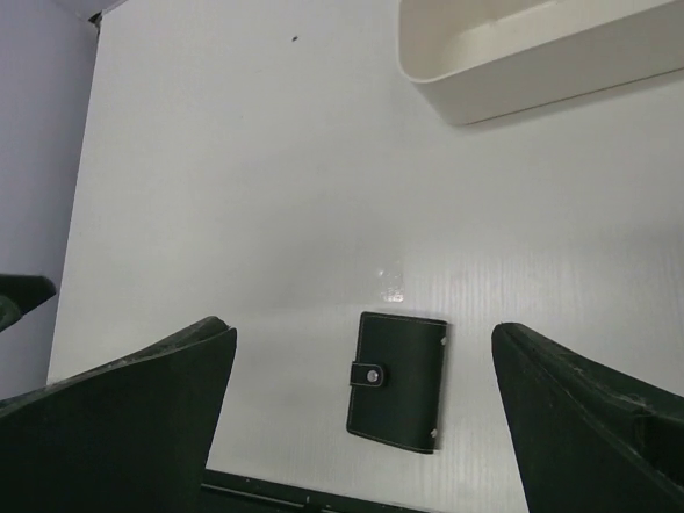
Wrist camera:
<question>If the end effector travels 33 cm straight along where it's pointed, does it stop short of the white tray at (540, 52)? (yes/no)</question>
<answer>no</answer>
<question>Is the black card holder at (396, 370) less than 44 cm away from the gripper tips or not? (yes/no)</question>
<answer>yes</answer>
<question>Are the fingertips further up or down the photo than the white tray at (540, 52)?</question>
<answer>down</answer>
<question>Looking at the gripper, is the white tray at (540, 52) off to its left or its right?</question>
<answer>right</answer>
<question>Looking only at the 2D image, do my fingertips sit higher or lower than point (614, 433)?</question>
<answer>higher</answer>
